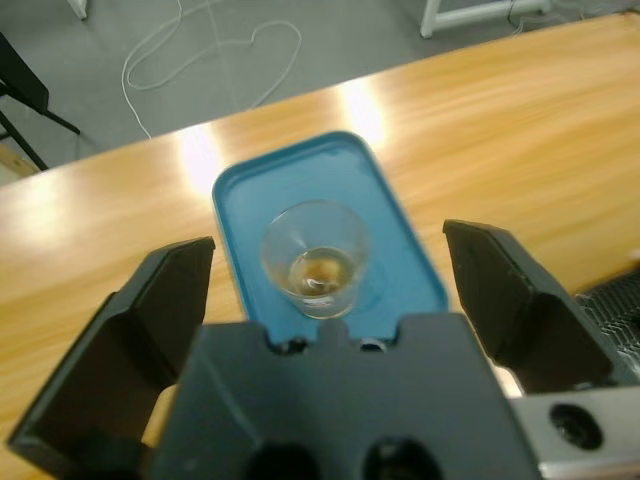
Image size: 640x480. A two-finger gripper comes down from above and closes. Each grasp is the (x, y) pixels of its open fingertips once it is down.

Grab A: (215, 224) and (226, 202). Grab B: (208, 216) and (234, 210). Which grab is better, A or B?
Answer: B

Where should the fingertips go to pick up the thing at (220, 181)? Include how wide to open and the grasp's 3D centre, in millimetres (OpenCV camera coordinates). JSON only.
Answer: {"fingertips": [[271, 143], [287, 173]], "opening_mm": 47, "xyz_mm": [-52, -111, 325]}

